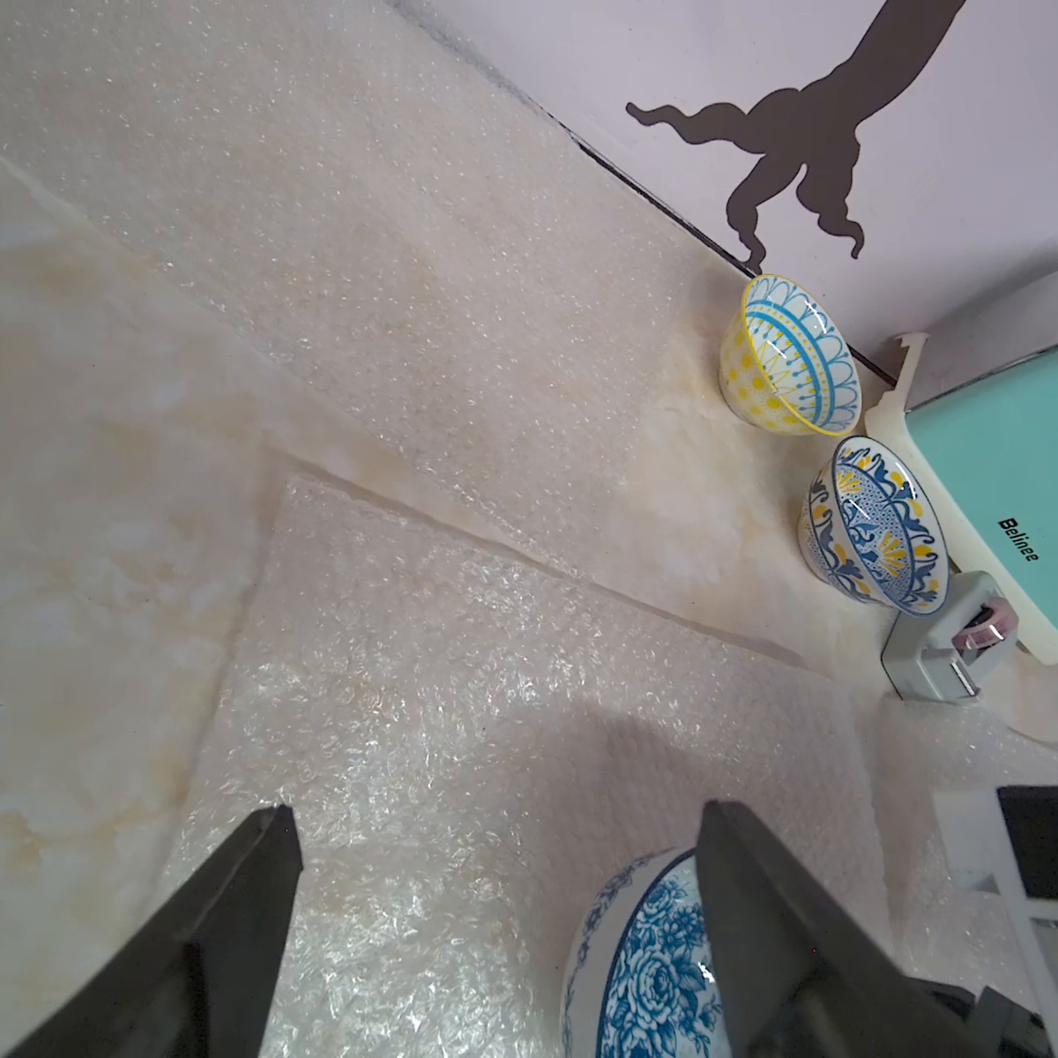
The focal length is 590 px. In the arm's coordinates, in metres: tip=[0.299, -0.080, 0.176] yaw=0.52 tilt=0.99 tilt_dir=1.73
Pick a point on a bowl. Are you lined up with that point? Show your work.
Bowl: pixel (643, 972)
Where the gripper would land if lowered straight down: (290, 821)
Offset right in the image: about 0.115 m
Offset up in the image: about -0.045 m
Image right, in the arm's axes = (cos(yaw), sin(yaw)) = (cos(0.52), sin(0.52)) = (0.868, 0.497)
Image up, in the arm's axes = (-sin(yaw), cos(yaw)) = (-0.497, 0.868)
Move = offset right * image right + offset up * image up = 0.115 * (0.868, 0.497) + (-0.045) * (-0.497, 0.868) = (0.122, 0.018) m
Target = tip + move = (0.299, -0.080) + (0.122, 0.018) = (0.421, -0.062) m
Distance to move = sqrt(0.122^2 + 0.018^2) = 0.123 m
Lined up (within 0.02 m)? 0.123 >= 0.02, so no
